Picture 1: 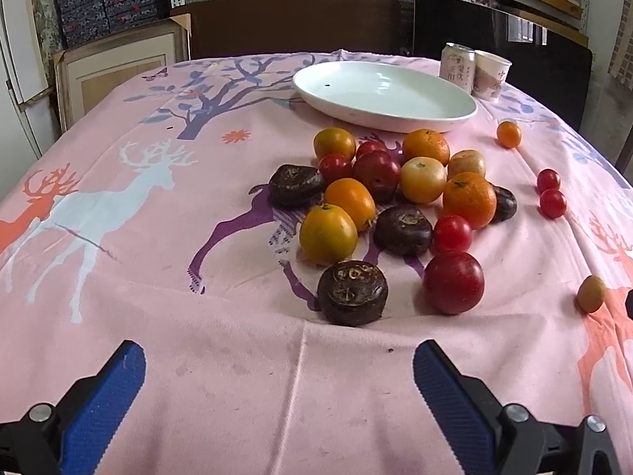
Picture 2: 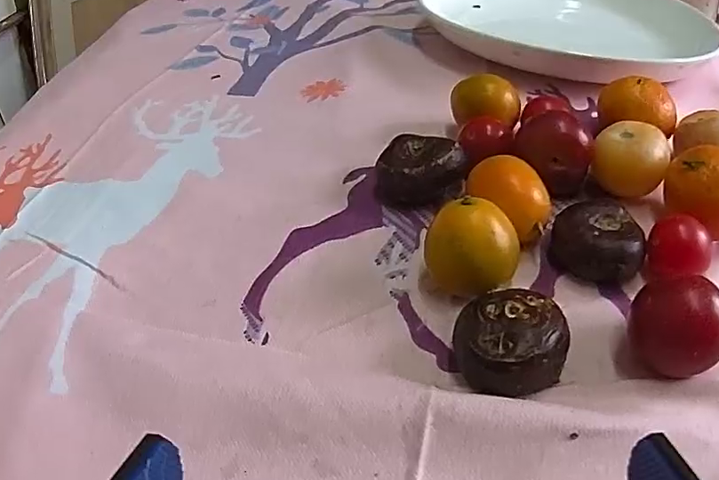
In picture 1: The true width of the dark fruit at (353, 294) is 40 mm.
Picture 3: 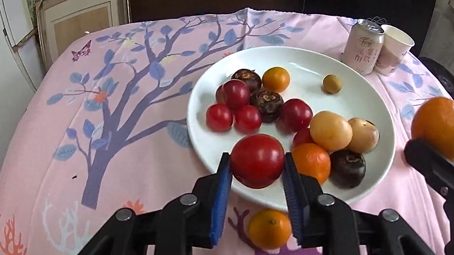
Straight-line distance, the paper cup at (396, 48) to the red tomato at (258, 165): 355 mm.
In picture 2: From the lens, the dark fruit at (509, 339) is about 177 mm away.
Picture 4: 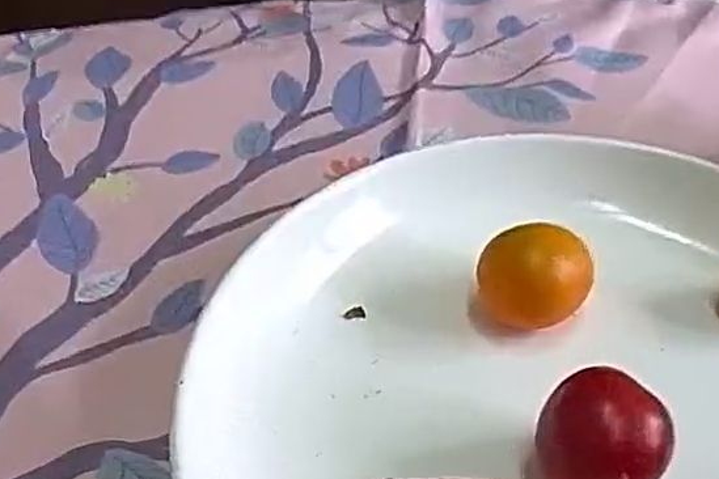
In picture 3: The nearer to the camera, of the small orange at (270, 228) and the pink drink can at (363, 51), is the small orange.
